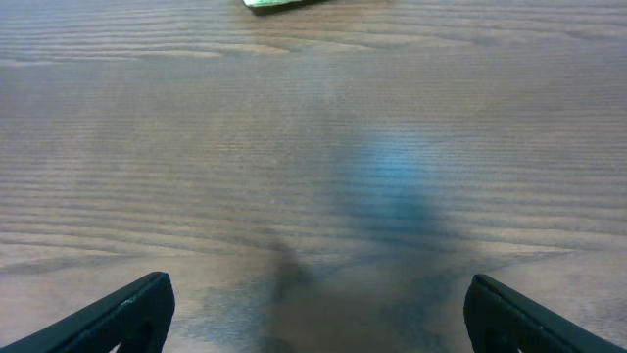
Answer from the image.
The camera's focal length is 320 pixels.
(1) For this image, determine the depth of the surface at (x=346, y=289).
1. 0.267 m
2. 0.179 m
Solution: 2. 0.179 m
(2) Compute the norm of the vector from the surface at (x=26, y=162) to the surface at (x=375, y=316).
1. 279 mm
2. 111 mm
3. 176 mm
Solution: 1. 279 mm
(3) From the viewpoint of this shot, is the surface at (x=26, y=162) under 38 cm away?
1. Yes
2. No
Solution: 1. Yes
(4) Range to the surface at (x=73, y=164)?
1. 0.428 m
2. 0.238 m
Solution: 2. 0.238 m
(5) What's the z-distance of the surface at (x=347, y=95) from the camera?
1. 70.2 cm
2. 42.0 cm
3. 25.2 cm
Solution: 3. 25.2 cm
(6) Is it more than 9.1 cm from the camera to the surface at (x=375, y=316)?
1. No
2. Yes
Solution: 2. Yes
